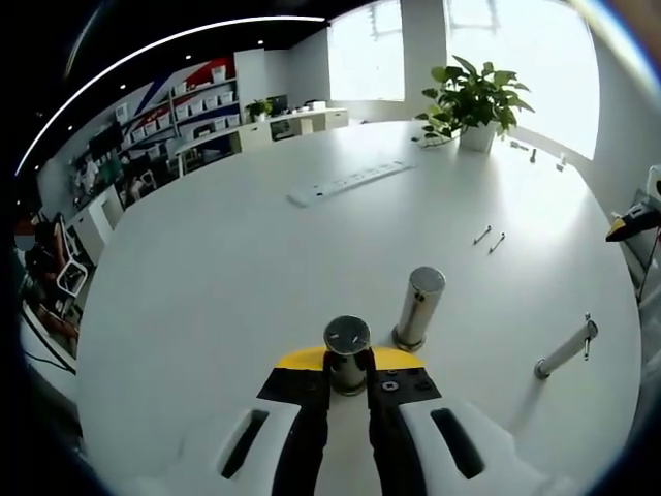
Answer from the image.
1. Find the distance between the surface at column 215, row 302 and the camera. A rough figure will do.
Around 0.18 m.
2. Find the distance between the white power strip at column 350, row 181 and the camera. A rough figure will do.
Around 0.37 m.
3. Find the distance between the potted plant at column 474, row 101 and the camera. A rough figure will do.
Around 0.49 m.
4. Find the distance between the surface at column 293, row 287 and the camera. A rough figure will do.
Around 0.19 m.
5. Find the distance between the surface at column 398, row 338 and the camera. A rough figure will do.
Around 0.14 m.
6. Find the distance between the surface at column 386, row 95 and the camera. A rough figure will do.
Around 2.58 m.
